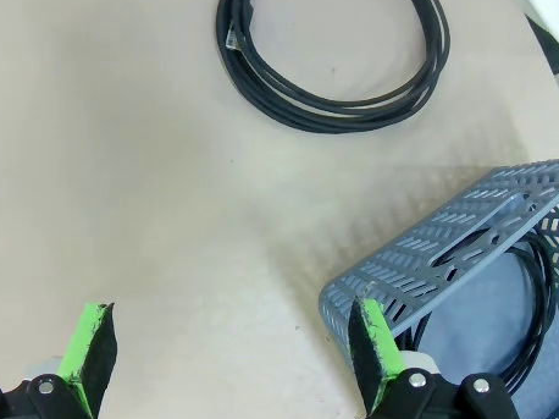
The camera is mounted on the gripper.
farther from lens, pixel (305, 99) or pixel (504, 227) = pixel (305, 99)
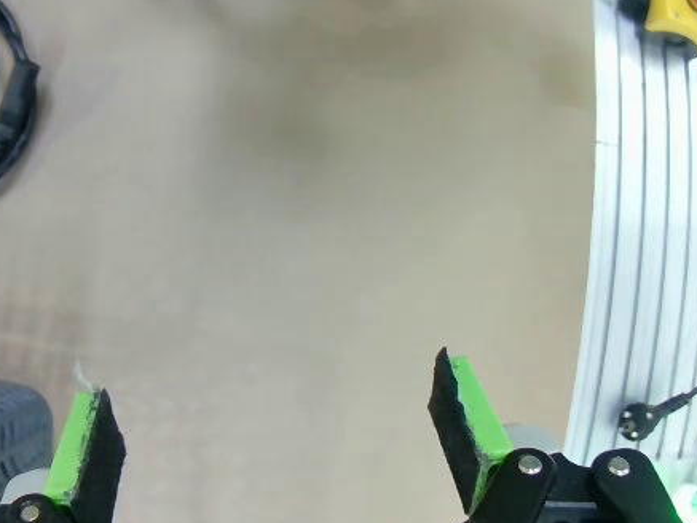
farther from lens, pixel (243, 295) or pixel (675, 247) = pixel (675, 247)
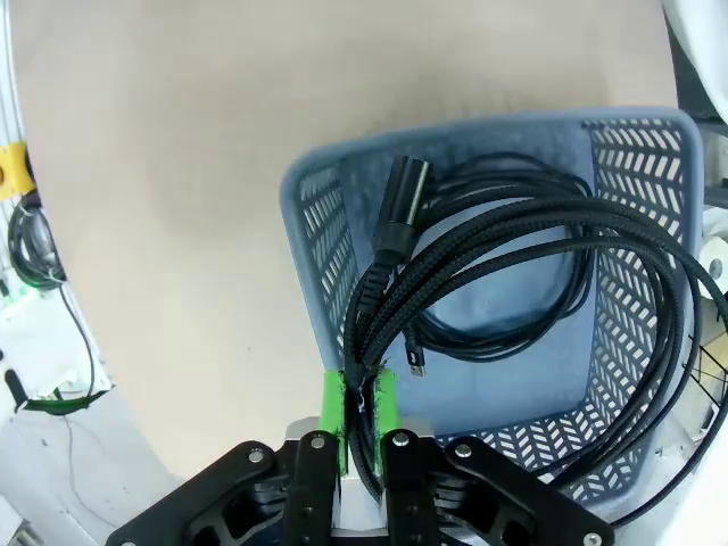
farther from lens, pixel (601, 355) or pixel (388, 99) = pixel (601, 355)
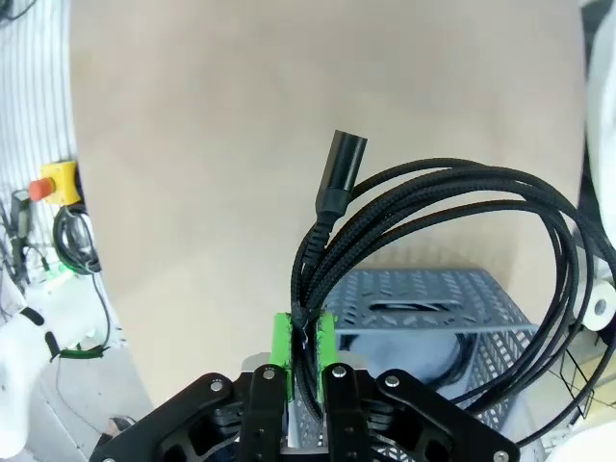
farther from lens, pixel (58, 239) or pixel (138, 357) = pixel (58, 239)
